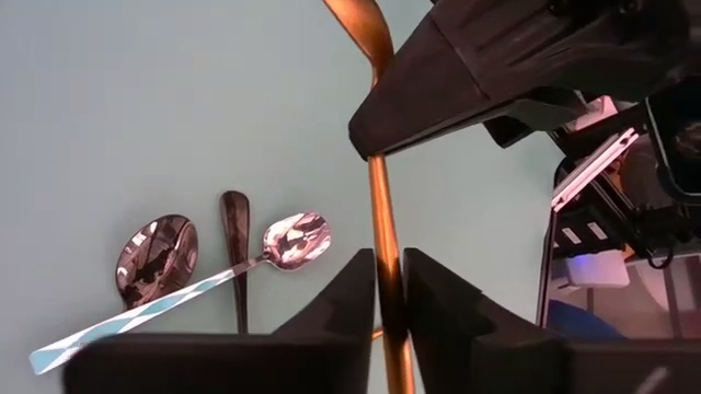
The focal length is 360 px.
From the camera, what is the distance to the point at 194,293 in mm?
221

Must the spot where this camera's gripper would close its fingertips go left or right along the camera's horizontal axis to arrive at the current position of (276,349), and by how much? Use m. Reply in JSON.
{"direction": "left", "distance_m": 0.018}

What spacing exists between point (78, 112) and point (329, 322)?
248mm

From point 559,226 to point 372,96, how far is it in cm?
76.8

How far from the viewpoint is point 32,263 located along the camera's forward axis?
0.622 feet

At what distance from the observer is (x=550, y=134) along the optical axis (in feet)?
2.054

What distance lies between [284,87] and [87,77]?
14.6cm

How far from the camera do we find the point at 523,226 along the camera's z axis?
48.4 centimetres

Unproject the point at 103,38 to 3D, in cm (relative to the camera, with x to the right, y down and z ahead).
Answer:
(-17.5, -11.3, 24.4)

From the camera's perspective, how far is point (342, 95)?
0.359 metres

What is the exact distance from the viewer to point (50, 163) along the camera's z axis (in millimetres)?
207

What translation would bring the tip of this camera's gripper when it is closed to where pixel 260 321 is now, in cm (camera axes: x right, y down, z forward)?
(-7.6, 6.6, 13.9)

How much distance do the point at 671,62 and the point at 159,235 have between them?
0.785 feet

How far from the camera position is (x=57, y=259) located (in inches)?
7.71

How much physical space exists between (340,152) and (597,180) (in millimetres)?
583

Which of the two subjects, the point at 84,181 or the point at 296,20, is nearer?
the point at 84,181

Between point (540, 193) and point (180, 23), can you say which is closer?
point (180, 23)

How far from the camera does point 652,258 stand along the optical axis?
0.716m

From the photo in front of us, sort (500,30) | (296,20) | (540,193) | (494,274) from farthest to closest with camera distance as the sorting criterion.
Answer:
(540,193)
(494,274)
(296,20)
(500,30)

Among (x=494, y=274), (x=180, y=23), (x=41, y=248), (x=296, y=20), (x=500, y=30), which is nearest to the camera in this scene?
(x=500, y=30)

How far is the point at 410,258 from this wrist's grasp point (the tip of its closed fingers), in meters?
0.014

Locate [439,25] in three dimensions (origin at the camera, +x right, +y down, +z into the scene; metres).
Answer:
(0.023, -0.047, 0.095)

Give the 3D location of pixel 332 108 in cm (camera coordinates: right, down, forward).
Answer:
(-2.1, -9.0, 34.7)

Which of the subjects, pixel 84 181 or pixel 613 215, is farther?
pixel 613 215

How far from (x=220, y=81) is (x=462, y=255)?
297 millimetres

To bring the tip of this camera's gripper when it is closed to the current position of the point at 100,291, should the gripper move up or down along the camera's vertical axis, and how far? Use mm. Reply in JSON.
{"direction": "down", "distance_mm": 34}

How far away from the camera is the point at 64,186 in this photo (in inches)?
8.17
